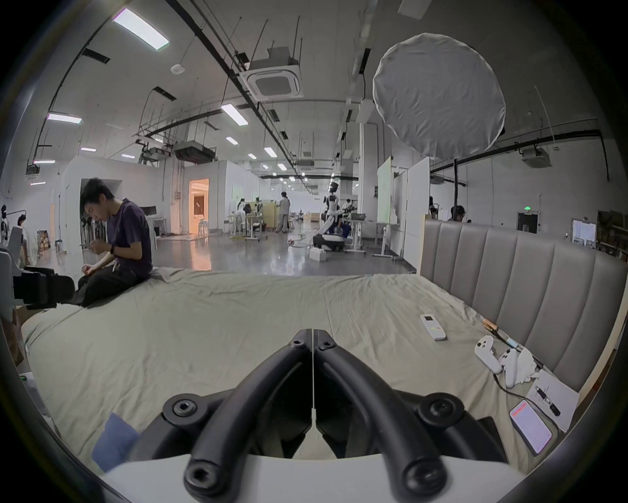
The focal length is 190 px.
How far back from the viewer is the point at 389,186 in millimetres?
3673

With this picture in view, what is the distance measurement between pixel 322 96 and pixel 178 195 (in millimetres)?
6552

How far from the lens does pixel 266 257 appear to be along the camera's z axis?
3594 millimetres

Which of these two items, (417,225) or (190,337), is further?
(417,225)

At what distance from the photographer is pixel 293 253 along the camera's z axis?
12.933 ft

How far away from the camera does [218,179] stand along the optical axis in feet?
20.675

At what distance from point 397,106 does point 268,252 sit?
365.7 centimetres

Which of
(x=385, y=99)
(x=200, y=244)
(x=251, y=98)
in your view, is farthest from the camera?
(x=200, y=244)

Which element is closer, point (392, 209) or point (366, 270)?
point (366, 270)

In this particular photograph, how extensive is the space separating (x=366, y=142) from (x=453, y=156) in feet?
18.028

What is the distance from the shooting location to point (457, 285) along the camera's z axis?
0.691 metres

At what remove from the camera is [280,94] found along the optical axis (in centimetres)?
279.2

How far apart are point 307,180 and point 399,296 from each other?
682.0cm

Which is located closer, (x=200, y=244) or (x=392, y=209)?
(x=392, y=209)

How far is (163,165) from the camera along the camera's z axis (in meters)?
5.279

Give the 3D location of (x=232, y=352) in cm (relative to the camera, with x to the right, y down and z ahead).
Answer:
(-21.3, 26.3, 41.0)

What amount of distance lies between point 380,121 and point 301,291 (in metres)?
6.781

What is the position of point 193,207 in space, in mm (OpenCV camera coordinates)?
(-4992, -1825, 6472)

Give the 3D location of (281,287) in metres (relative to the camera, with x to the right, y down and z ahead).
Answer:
(-0.156, 0.171, 0.870)

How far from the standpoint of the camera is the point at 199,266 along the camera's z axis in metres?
2.867

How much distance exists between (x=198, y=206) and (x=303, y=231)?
4538 millimetres

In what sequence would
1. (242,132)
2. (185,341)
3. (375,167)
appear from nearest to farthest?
(185,341) → (375,167) → (242,132)

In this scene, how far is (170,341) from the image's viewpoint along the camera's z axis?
39.0 cm
